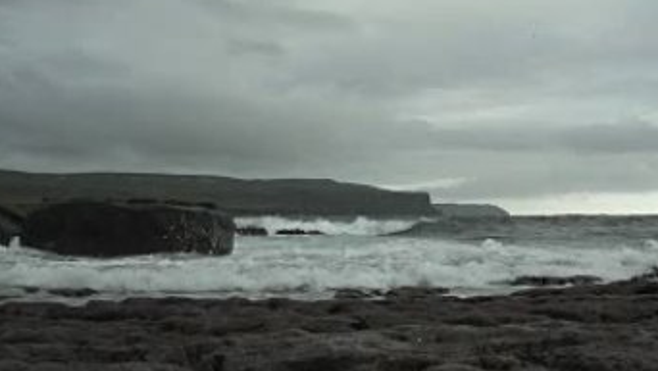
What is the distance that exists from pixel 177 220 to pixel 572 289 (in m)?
15.2

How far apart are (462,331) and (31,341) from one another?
4.15m

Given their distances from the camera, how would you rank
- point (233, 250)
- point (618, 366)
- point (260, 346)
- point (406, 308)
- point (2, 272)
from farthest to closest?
point (233, 250) > point (2, 272) > point (406, 308) > point (260, 346) > point (618, 366)

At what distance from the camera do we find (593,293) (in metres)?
12.8

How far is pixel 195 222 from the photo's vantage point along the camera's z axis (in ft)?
86.2

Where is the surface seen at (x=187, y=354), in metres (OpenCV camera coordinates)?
(-1.22, 1.47, 7.03)

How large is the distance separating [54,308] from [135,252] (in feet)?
49.1

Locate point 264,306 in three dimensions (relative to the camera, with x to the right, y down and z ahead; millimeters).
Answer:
(-893, 1694, 11225)

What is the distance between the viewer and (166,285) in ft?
53.3

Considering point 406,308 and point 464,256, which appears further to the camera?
point 464,256

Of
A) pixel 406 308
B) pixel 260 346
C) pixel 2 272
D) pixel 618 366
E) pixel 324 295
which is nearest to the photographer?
pixel 618 366

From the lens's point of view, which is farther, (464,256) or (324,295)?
(464,256)

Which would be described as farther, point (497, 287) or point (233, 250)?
point (233, 250)

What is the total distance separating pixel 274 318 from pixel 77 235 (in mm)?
18436

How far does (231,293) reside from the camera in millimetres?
15509

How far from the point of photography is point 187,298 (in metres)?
13.0

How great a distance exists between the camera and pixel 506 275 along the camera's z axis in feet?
61.0

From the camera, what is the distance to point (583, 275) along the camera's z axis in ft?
60.8

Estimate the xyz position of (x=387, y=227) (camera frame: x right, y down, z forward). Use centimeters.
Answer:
(499, 359, 6723)

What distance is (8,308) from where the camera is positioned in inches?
438

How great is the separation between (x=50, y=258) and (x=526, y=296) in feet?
50.5

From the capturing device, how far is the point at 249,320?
9.05 m

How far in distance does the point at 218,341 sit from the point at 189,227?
1892 centimetres
